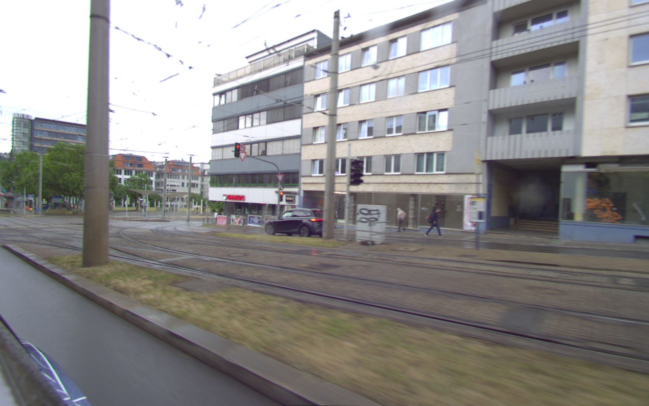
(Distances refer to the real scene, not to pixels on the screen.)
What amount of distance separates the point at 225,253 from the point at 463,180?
626 inches

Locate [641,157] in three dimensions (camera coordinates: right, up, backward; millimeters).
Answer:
(15239, 2044, -15962)

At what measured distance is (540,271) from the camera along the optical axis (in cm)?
766

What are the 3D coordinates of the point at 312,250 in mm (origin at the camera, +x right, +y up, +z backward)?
(-262, -1733, -12395)

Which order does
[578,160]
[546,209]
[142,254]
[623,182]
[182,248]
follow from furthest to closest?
[546,209]
[623,182]
[578,160]
[182,248]
[142,254]

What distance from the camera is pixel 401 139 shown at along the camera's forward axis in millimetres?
23888

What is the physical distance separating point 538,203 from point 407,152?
10.7 meters

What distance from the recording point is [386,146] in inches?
970

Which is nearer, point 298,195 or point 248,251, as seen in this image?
point 248,251

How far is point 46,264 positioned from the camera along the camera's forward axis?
850 centimetres

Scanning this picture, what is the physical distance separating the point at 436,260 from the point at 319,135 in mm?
21307

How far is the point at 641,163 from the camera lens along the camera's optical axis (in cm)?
1595

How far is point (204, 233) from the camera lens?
21.8 meters

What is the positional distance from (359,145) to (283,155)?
8766 mm

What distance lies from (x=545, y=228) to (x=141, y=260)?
2392 cm

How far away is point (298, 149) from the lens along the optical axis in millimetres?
30832

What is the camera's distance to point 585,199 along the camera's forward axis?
17225 millimetres

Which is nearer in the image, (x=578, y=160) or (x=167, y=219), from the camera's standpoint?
(x=578, y=160)

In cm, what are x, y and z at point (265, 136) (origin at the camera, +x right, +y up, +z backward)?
(-544, 638, -3383)

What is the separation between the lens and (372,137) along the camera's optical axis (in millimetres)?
25597

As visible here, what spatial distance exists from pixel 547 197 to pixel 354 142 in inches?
574

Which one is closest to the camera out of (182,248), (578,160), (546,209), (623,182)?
(182,248)

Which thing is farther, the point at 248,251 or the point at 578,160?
the point at 578,160
